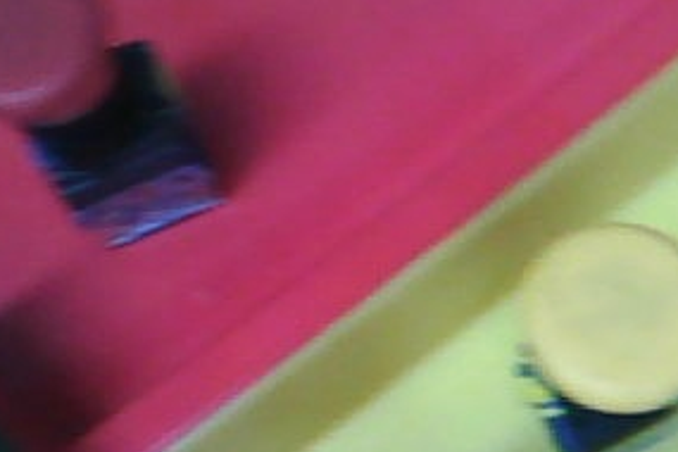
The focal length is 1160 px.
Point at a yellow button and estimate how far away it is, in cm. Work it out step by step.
Location: (622, 317)
Edges: (591, 229), (652, 409)
Span in the image = √((652 − 591)² + (409 − 229)²) = 190 px
True span ≈ 3.8 cm
Depth = focal length × true span ÷ span in the image = 1160 × 3.8 ÷ 190 = 23.2 cm
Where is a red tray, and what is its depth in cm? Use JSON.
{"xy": [388, 22], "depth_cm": 33.0}
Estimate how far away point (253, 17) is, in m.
0.333
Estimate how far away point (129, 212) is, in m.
0.299
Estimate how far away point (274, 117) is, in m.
0.324
